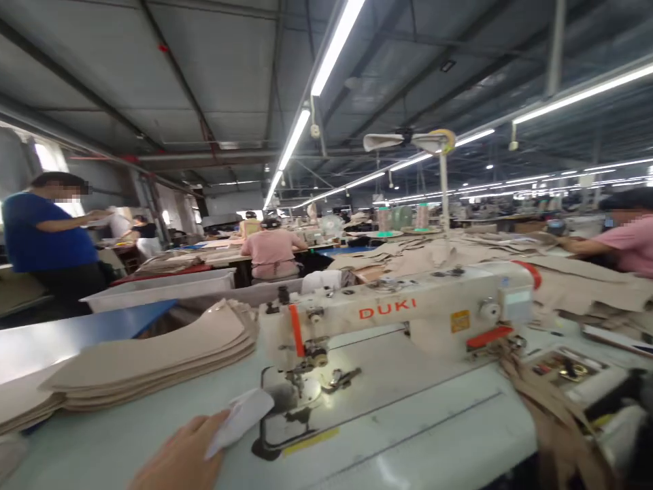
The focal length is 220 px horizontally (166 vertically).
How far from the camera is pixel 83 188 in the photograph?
5.984 feet

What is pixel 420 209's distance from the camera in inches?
28.19

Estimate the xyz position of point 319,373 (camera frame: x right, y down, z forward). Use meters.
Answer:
(-0.013, 0.340, 0.447)

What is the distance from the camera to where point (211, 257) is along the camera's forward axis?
6.585ft

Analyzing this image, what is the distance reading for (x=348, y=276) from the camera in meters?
1.269

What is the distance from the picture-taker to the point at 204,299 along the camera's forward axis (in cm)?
120.4

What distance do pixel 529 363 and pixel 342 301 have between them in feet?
1.318

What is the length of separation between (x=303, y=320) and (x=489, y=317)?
0.370 metres

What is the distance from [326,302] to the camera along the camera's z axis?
36.0cm

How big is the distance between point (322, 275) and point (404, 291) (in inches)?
35.76

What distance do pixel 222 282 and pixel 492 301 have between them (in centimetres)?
142.7

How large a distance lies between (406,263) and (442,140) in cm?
72.3

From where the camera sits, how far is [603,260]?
4.074ft

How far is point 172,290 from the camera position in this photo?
125.6 cm

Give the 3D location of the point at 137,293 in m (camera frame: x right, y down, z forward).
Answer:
(-0.986, 0.337, 1.261)

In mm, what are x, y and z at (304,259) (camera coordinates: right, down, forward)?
(-216, 188, 2277)

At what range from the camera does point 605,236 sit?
108.1 cm

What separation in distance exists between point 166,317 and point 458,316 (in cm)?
120.7
